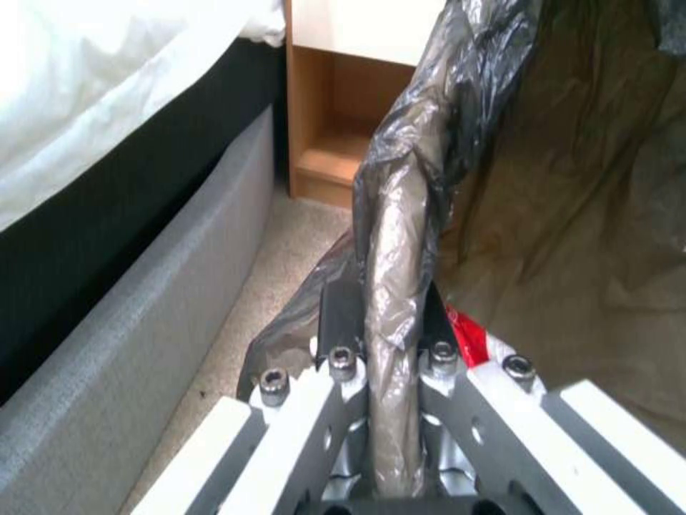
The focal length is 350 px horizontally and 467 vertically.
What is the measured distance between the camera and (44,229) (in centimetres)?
32.9

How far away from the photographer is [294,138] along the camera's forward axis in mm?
817

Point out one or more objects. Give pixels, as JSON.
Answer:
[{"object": "dark bag", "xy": [400, 236]}]

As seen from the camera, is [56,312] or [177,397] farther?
[177,397]

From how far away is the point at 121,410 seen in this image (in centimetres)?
42.0

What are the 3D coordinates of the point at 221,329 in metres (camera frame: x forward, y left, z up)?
(0.621, 0.217, -0.092)

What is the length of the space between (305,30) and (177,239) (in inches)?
16.39

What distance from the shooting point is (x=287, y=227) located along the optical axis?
798 mm

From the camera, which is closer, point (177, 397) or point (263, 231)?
point (177, 397)

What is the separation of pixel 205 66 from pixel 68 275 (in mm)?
233

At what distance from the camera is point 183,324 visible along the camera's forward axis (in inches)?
20.31

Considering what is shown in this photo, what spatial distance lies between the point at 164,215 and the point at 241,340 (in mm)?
204

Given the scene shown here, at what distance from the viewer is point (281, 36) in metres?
0.698

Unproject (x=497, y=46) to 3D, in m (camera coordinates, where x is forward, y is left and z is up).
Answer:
(0.117, -0.052, 0.054)

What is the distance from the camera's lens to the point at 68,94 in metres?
0.278

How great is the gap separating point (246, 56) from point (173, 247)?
0.289 metres

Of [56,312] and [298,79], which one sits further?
[298,79]

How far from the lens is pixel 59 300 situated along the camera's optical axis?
1.194 feet
